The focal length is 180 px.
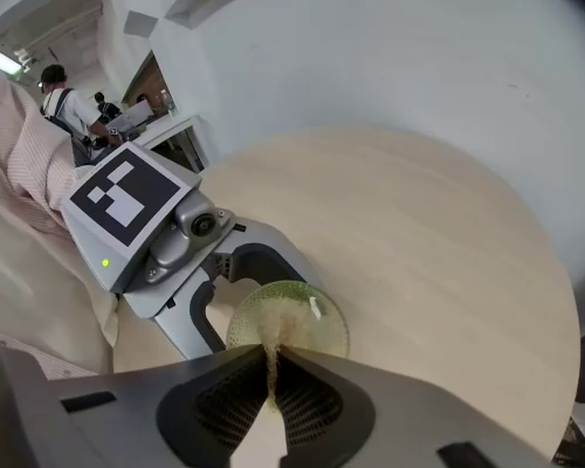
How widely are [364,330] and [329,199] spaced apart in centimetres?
22.4

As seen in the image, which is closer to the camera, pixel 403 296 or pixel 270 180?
pixel 403 296

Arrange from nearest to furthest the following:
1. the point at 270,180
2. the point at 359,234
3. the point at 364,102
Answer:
the point at 359,234, the point at 270,180, the point at 364,102

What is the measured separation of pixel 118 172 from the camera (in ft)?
0.256

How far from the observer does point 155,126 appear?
1.064 m

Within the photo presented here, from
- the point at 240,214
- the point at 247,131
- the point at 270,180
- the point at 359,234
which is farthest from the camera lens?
the point at 247,131

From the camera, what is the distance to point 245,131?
0.980 m

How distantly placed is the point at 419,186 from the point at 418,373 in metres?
0.335

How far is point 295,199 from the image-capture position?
1.089 ft

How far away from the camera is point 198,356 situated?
3.51 inches

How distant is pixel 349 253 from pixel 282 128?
829mm

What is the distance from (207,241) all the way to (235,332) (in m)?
0.070

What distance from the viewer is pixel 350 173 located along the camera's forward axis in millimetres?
372

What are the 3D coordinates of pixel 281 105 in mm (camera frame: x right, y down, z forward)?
(-41, -620, 771)

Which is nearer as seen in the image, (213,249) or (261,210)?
(213,249)

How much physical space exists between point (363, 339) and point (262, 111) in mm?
1036

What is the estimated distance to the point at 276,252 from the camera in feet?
0.500

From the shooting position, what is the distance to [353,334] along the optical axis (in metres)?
0.177

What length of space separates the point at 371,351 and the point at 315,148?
1.544 ft

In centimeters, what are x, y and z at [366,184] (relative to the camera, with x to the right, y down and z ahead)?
(14.8, -10.0, 34.3)

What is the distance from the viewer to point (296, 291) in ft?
0.416

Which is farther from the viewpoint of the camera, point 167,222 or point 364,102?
point 364,102

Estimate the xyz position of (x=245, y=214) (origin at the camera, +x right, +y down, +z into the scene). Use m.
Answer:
(-0.086, -0.036, 0.317)
